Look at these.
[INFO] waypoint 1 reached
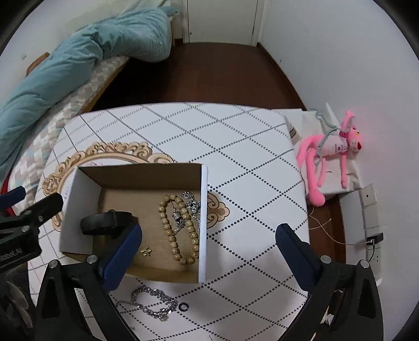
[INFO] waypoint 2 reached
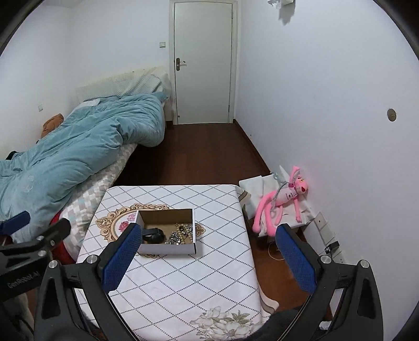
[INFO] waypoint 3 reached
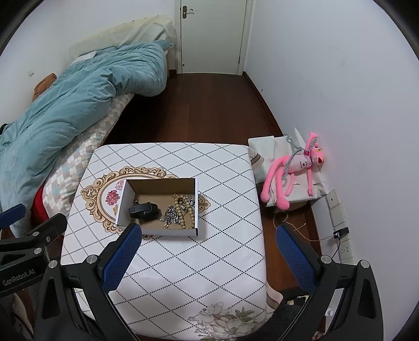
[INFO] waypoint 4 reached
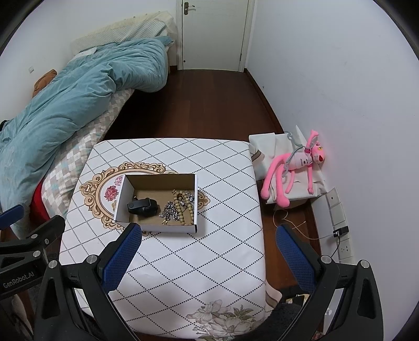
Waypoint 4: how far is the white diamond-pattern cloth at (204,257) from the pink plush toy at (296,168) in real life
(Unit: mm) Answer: about 675 mm
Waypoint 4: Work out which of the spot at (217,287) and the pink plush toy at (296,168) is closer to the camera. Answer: the spot at (217,287)
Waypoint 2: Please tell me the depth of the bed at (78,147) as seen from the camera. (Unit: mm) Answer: about 572 mm
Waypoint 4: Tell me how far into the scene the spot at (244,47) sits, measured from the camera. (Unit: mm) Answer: about 1595 mm
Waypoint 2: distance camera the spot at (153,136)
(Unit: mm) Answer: about 1221 mm
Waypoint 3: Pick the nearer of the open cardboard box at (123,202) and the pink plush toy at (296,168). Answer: the open cardboard box
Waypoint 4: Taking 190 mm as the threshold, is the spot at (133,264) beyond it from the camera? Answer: yep
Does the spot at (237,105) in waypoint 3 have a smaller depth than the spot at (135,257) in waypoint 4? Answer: nope
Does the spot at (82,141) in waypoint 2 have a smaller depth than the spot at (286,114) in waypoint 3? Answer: yep
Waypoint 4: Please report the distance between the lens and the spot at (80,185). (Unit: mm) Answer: about 407 mm
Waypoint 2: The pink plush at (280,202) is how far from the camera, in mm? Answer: about 877 mm
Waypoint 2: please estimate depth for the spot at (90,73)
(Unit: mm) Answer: about 1612 mm
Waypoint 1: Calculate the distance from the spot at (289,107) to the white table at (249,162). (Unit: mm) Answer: about 1030 mm
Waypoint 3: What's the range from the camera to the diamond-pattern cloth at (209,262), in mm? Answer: about 334 mm
